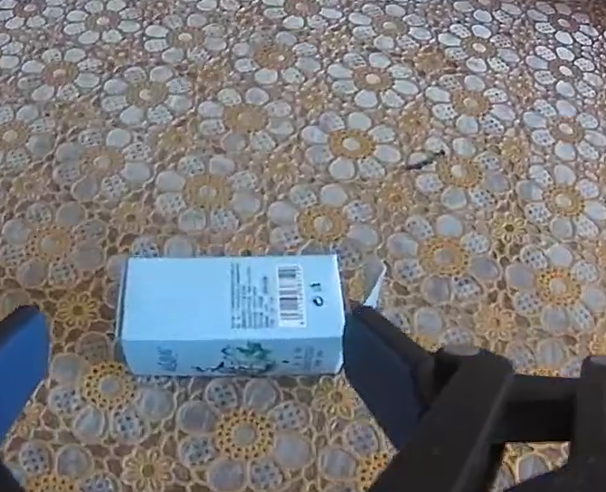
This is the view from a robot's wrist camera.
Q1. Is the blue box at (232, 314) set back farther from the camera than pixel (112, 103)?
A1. No

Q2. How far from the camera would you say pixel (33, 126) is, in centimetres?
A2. 28.8 centimetres

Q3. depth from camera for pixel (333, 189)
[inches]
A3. 10.9 inches

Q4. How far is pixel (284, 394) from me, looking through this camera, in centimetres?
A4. 22.5 centimetres

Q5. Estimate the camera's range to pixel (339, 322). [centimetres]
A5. 20.7 centimetres

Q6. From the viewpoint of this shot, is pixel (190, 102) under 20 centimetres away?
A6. No

